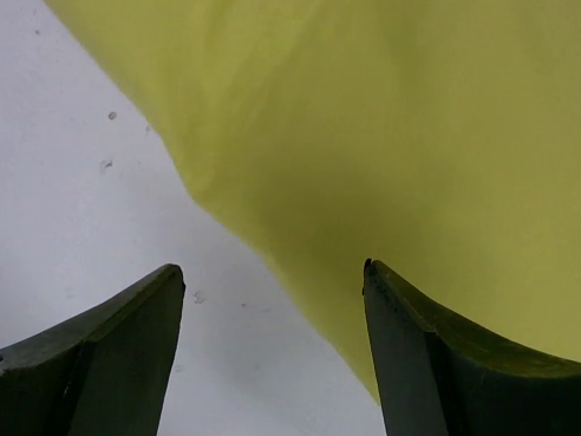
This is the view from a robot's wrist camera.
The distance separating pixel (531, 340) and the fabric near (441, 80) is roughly 10.6 cm.
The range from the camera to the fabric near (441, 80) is 17.4 cm.
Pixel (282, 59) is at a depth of 20.0 cm.
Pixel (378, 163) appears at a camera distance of 19.2 cm.
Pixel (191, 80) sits 22.3 cm from the camera.
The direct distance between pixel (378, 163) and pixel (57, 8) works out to 19.5 cm.
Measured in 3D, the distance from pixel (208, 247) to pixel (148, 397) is 13.0 cm.
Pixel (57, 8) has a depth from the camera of 24.9 cm.
